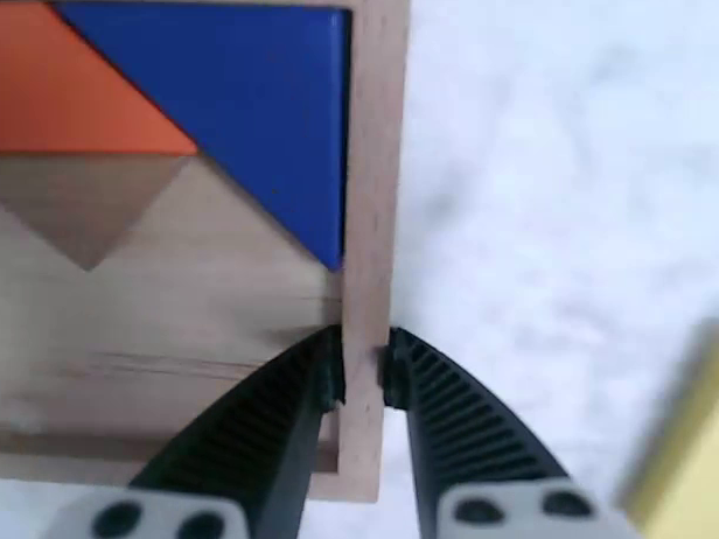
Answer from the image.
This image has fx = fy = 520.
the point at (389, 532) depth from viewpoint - 137 mm
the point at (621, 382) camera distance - 112 mm
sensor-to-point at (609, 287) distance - 102 mm
